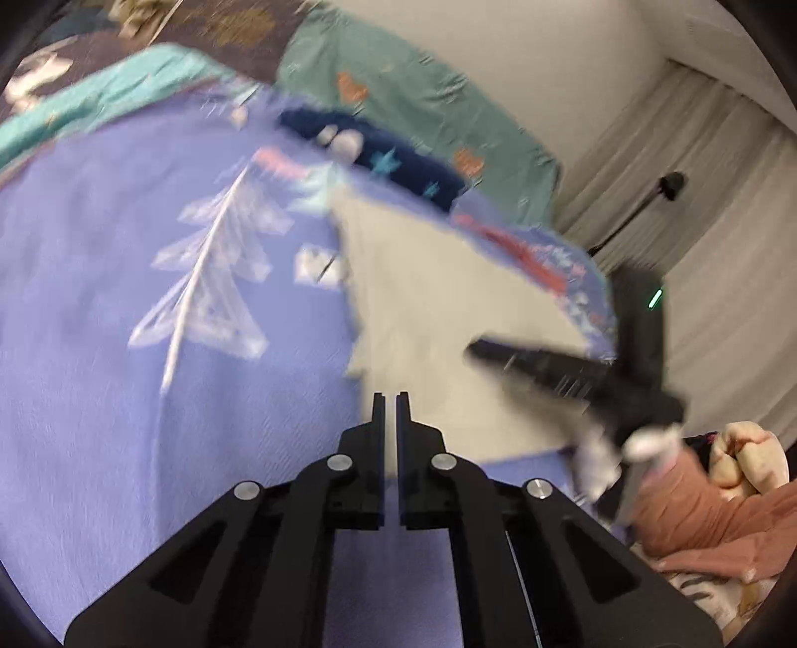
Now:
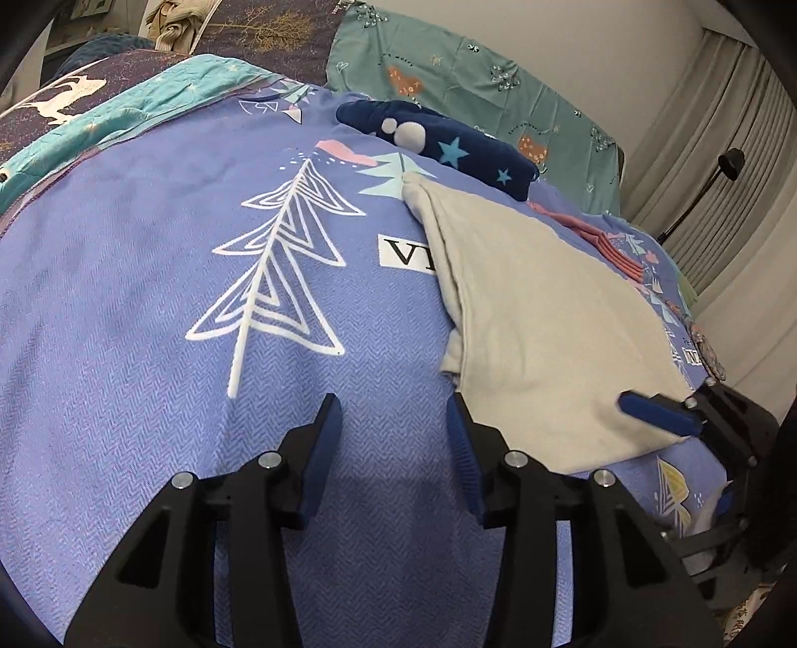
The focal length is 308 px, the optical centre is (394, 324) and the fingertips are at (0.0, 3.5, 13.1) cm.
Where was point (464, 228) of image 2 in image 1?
[381, 241]
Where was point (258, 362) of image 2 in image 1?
[190, 362]
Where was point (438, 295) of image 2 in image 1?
[351, 303]
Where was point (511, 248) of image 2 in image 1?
[425, 262]
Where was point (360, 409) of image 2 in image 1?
[272, 409]
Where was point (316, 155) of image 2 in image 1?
[254, 162]
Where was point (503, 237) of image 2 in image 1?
[419, 251]
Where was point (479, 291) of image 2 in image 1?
[387, 301]
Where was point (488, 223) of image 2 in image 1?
[405, 236]
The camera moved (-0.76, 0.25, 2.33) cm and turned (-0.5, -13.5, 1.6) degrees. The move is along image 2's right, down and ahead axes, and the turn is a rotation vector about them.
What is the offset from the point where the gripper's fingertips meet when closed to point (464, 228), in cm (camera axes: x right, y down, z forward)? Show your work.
Same point in image 1: (381, 241)
Lens distortion: too large to triangulate
Estimated depth: about 22.0 cm
Right of the camera: about 5.2 cm
Down from the camera: about -7.2 cm
Offset = (right, down, depth) - fingertips = (5.2, -7.2, 22.0) - (0.0, 3.5, 13.1) = (5.2, -10.7, 8.9) cm
Would the fingertips close on that exact spot? no
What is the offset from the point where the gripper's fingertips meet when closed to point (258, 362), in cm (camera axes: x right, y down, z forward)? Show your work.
Same point in image 1: (190, 362)
Lens distortion: too large to triangulate
Estimated depth: about 11.3 cm
Right of the camera: about -5.4 cm
Down from the camera: about 1.5 cm
Offset = (right, down, depth) - fingertips = (-5.4, 1.5, 11.3) - (0.0, 3.5, 13.1) = (-5.4, -2.0, -1.8) cm
Would the fingertips close on that exact spot? no
